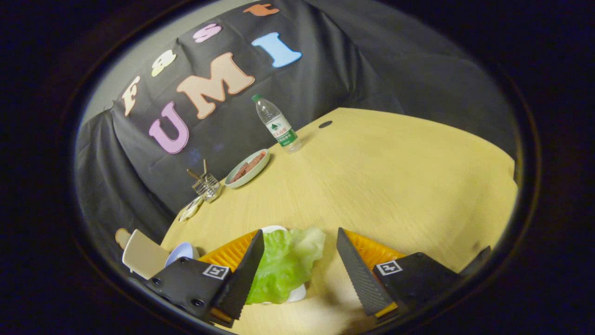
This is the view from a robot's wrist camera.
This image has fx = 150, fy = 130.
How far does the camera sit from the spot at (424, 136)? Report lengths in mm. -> 221
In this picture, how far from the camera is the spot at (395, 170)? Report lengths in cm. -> 20.9
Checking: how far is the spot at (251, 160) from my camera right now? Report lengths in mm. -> 636
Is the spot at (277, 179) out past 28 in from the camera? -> No
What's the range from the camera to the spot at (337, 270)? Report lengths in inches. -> 5.2
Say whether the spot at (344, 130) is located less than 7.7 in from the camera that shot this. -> No
